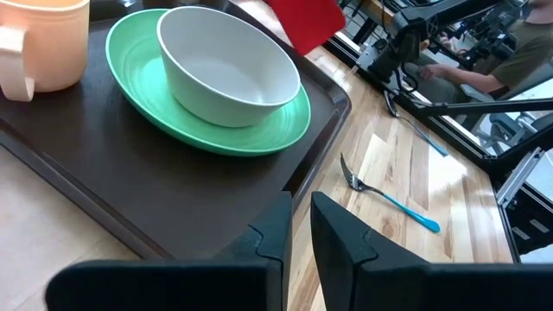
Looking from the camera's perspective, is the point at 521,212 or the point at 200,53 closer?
the point at 200,53

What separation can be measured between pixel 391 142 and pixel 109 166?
0.47 m

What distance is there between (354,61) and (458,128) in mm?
330

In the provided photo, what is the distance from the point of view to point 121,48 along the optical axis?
0.30 metres

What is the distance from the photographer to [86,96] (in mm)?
276

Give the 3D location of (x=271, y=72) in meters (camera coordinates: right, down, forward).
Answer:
(-0.009, -0.114, 0.371)

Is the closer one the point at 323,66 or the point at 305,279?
the point at 305,279

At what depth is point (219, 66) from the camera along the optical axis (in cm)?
38.0

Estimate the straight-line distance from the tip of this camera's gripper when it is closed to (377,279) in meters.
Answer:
0.06

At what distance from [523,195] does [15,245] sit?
0.90 metres

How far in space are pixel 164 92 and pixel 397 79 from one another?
1.837 feet

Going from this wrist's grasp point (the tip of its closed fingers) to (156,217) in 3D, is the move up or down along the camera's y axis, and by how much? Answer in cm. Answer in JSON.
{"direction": "down", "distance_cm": 3.1}

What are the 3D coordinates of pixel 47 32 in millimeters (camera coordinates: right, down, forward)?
(-177, -97, 213)

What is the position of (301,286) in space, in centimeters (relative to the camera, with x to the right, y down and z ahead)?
(2.1, 12.1, 26.4)

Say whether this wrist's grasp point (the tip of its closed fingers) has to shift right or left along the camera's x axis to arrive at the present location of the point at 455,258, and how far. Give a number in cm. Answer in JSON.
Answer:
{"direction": "right", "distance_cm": 24.9}

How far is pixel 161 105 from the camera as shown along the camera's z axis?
0.30 m

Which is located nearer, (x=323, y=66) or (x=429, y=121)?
(x=323, y=66)

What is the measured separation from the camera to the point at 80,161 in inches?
9.22

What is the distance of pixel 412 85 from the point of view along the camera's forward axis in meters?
0.71

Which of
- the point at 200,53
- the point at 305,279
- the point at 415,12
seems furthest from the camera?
the point at 415,12

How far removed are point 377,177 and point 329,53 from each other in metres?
0.37

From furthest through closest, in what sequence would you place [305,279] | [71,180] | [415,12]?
[415,12]
[305,279]
[71,180]

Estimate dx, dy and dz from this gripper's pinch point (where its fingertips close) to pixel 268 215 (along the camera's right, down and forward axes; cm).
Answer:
(-1.3, -0.2, -2.6)

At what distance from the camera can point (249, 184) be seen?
304 millimetres

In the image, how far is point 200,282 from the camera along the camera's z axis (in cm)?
3.4

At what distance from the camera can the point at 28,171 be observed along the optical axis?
213 millimetres

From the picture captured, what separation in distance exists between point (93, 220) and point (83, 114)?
4.35 inches
